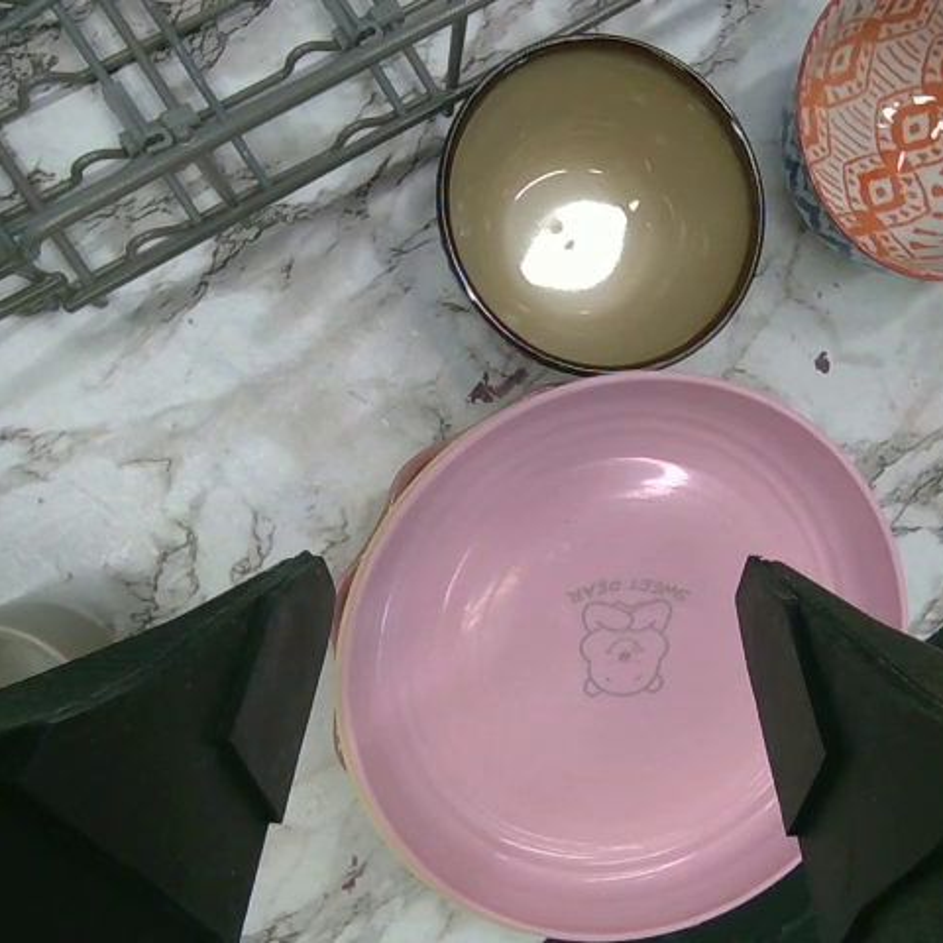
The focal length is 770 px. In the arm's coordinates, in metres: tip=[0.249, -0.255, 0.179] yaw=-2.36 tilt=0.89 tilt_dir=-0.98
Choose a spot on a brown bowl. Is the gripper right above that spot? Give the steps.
Brown bowl: pixel (604, 187)
Going straight down, the gripper lands at: (471, 535)
Offset right in the picture: about 0.056 m
Offset up in the picture: about 0.133 m
Picture right, in the arm's axes = (cos(yaw), sin(yaw)) = (cos(-2.36), sin(-2.36)) = (-0.710, -0.704)
Picture up, in the arm's axes = (-sin(yaw), cos(yaw)) = (0.704, -0.710)
Move = offset right * picture right + offset up * picture up = 0.056 * (-0.710, -0.704) + 0.133 * (0.704, -0.710) = (0.054, -0.134) m
Goal = tip + move = (0.249, -0.255) + (0.054, -0.134) = (0.303, -0.389) m
Distance to move = sqrt(0.054^2 + (-0.134)^2) = 0.144 m
Lined up (within 0.02 m)? 0.144 >= 0.02, so no
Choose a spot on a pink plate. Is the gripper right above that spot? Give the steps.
Pink plate: pixel (551, 735)
Going straight down, the gripper lands at: (471, 535)
Offset right in the picture: about 0.030 m
Offset up in the picture: about -0.073 m
Picture right, in the arm's axes = (cos(yaw), sin(yaw)) = (cos(-2.36), sin(-2.36)) = (-0.710, -0.704)
Picture up, in the arm's axes = (-sin(yaw), cos(yaw)) = (0.704, -0.710)
Move = offset right * picture right + offset up * picture up = 0.030 * (-0.710, -0.704) + (-0.073) * (0.704, -0.710) = (-0.073, 0.031) m
Goal = tip + move = (0.249, -0.255) + (-0.073, 0.031) = (0.176, -0.224) m
Distance to move = sqrt((-0.073)^2 + 0.031^2) = 0.079 m
Lined up (within 0.02 m)? 0.079 >= 0.02, so no
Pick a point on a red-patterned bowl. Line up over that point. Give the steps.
Red-patterned bowl: pixel (930, 103)
Going straight down, the gripper lands at: (471, 535)
Offset right in the picture: about 0.199 m
Offset up in the picture: about 0.180 m
Picture right, in the arm's axes = (cos(yaw), sin(yaw)) = (cos(-2.36), sin(-2.36)) = (-0.710, -0.704)
Picture up, in the arm's axes = (-sin(yaw), cos(yaw)) = (0.704, -0.710)
Move = offset right * picture right + offset up * picture up = 0.199 * (-0.710, -0.704) + 0.180 * (0.704, -0.710) = (-0.015, -0.268) m
Goal = tip + move = (0.249, -0.255) + (-0.015, -0.268) = (0.234, -0.523) m
Distance to move = sqrt((-0.015)^2 + (-0.268)^2) = 0.268 m
Lined up already (within 0.02 m)? 0.268 >= 0.02, so no
